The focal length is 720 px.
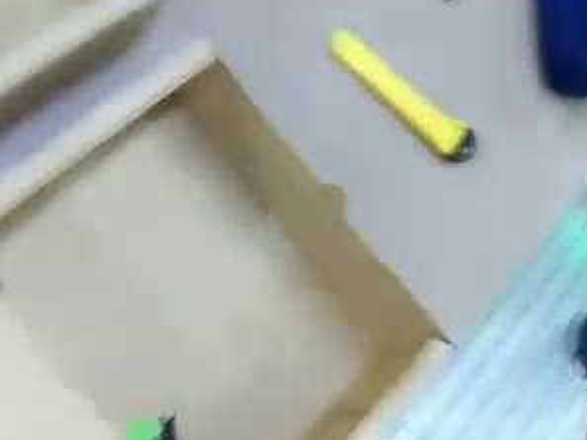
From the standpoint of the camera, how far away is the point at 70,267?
0.43m

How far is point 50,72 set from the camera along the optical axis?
376mm

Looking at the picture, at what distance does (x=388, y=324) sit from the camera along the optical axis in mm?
469

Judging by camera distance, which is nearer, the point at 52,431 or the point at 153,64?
the point at 52,431

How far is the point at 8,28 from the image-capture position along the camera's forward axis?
0.44 meters

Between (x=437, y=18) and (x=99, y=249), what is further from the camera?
(x=437, y=18)

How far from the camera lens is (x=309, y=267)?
49.6cm

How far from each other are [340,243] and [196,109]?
0.13 metres

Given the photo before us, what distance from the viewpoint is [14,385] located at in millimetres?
322

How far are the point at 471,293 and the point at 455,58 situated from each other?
20.1cm

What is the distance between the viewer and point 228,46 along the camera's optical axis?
0.50 metres

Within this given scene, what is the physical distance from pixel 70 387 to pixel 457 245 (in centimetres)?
33.1

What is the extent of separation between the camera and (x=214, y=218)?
47.3 cm

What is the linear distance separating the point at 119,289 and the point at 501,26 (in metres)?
0.41

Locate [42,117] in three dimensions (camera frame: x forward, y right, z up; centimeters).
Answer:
(43.6, -16.0, 6.6)

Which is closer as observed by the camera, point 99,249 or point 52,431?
point 52,431

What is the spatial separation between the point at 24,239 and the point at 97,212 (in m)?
0.05

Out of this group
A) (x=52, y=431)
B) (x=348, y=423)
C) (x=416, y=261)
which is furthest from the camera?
(x=416, y=261)

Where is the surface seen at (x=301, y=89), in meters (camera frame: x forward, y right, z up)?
(0.521, 0.005, 0.096)

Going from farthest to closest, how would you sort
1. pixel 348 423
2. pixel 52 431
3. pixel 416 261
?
pixel 416 261, pixel 348 423, pixel 52 431

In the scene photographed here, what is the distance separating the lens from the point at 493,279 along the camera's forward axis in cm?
56.3

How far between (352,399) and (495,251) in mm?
190

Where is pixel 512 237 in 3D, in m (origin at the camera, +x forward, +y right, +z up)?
(0.581, 0.183, -0.014)
